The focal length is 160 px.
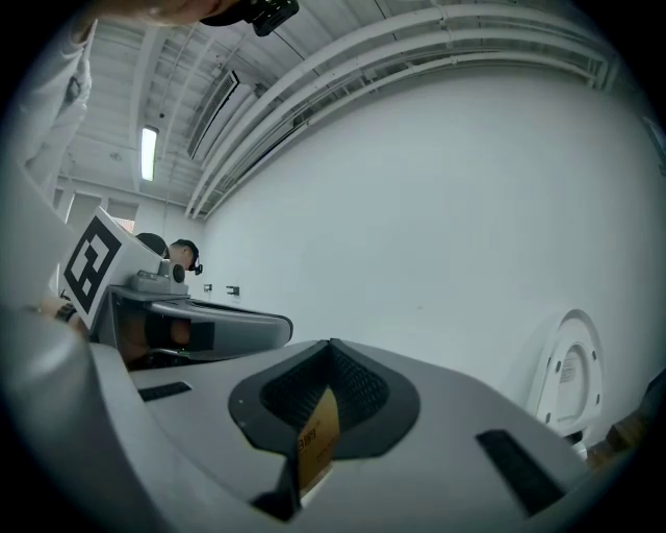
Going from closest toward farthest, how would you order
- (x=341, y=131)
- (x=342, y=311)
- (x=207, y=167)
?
(x=342, y=311) < (x=341, y=131) < (x=207, y=167)

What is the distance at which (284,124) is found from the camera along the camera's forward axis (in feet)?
3.742

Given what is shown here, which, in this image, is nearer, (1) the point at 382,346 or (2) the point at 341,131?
(1) the point at 382,346

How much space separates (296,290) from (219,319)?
995 millimetres

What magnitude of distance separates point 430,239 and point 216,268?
2.570 meters

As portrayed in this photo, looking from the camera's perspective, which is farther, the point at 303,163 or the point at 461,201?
the point at 303,163

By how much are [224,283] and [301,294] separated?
4.743 feet

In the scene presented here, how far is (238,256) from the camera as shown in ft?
5.238

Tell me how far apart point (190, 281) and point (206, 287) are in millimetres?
762

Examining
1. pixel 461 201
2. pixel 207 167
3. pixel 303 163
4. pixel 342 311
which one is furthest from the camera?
pixel 207 167

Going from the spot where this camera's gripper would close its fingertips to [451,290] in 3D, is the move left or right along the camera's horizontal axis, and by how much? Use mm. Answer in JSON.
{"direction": "right", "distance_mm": 491}

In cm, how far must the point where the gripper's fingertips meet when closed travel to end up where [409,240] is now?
69.5

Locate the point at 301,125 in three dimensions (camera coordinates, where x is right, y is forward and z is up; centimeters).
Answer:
(-31.4, 118.6, 131.4)

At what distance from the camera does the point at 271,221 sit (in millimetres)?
1302

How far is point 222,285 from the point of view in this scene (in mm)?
1840

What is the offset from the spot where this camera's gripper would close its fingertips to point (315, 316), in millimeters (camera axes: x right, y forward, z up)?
(-107, 823, -268)

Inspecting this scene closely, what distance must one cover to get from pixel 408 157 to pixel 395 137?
0.186 metres

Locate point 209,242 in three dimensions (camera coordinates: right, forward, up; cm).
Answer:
(-226.9, 241.2, 40.7)

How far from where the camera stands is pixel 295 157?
1.243 metres

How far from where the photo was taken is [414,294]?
64.6 centimetres

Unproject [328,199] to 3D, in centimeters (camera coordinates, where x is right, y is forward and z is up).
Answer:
(-4.0, 97.1, 42.0)

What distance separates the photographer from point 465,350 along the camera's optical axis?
1.610ft

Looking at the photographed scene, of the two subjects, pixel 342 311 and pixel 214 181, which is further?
pixel 214 181

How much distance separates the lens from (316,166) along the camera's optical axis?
1.072 m

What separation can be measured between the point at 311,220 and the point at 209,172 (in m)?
1.725

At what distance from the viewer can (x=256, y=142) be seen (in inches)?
51.03

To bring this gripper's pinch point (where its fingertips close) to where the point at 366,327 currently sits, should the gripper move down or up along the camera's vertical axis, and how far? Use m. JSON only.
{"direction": "down", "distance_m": 0.263}
